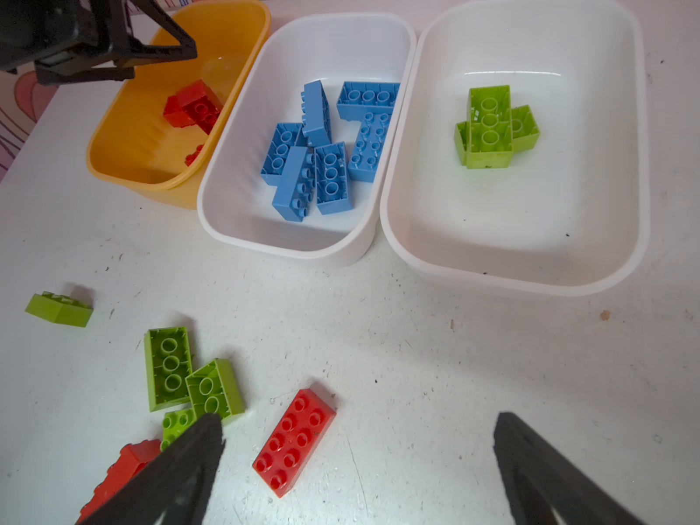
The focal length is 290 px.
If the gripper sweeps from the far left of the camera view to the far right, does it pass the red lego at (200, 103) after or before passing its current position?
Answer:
Before
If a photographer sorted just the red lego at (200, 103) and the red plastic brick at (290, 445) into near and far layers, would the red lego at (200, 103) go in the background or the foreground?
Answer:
The background
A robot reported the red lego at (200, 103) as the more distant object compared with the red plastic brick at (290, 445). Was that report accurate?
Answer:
Yes
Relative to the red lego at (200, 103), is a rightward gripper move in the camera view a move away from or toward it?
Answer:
Away from
